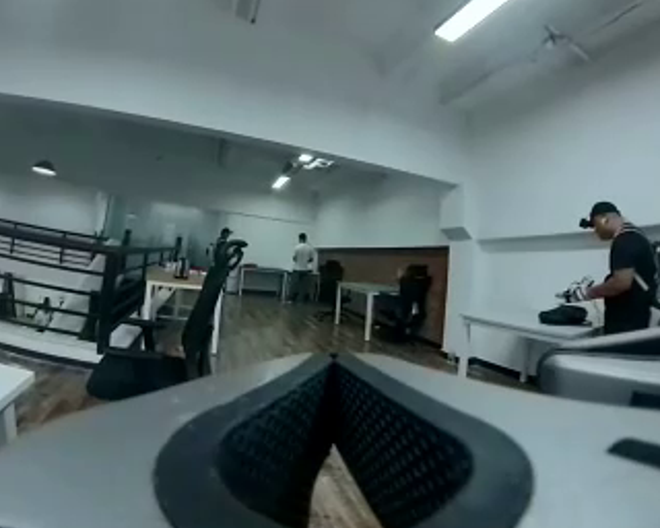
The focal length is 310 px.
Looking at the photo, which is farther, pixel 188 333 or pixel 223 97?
pixel 223 97

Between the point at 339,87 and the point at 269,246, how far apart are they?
381.5cm

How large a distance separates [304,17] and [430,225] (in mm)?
3405

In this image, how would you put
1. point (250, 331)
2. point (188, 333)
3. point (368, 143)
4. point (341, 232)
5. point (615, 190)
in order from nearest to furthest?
point (188, 333)
point (615, 190)
point (368, 143)
point (250, 331)
point (341, 232)

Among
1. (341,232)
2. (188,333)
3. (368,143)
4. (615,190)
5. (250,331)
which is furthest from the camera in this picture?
(341,232)

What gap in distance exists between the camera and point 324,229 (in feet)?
21.87

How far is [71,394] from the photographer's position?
5.827 feet

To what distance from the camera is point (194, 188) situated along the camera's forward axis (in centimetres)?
568.2

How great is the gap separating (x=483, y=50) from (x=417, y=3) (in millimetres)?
959

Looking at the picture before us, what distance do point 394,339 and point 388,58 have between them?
400.3 cm

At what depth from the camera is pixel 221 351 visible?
3.56 metres

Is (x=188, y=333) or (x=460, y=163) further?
(x=460, y=163)

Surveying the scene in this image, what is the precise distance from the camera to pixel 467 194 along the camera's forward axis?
3.83 m

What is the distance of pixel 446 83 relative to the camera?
11.436ft

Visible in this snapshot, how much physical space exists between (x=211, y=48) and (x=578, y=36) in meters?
3.79

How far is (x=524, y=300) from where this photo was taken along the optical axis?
10.766ft

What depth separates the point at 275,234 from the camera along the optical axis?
634.3 cm

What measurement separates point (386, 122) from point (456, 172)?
3.919 ft

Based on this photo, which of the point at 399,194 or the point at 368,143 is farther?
the point at 399,194

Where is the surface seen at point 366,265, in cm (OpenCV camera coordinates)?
(69.8, 3.0, 605.9)

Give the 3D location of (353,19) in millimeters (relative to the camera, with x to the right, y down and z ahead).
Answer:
(261, -2569, 2662)

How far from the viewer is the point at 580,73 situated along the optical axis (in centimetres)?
239.9

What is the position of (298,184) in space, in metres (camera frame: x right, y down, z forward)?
(-0.684, -1.673, 6.433)
